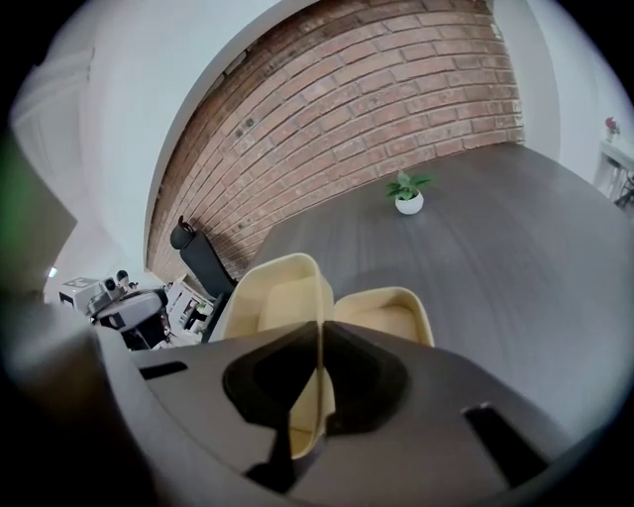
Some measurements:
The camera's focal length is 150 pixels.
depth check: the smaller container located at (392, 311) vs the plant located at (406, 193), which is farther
plant
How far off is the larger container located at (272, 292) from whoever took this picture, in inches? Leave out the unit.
7.0
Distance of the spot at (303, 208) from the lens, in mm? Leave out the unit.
697
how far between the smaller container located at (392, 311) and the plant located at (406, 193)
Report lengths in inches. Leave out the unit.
8.9
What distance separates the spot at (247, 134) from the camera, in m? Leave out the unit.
0.482
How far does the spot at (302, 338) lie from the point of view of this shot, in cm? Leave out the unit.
8.6
